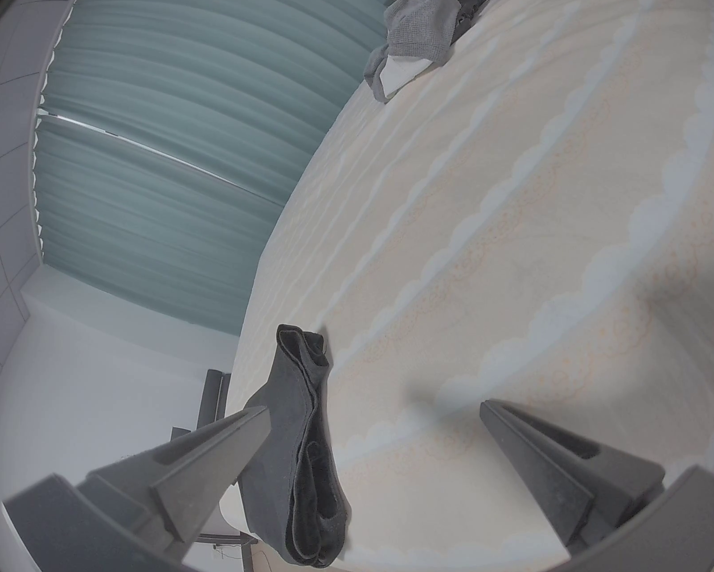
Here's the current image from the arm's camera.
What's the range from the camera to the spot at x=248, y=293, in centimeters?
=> Somewhere near 211.1 centimeters.
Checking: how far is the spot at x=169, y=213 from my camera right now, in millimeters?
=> I'd estimate 1475 millimeters.
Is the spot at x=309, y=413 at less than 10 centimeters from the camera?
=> nope
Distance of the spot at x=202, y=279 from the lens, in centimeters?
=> That's 191.0 centimeters.
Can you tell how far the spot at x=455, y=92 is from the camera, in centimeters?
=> Somewhere near 18.6 centimeters.
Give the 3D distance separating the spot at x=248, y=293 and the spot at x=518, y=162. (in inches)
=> Best guess: 90.8 inches.
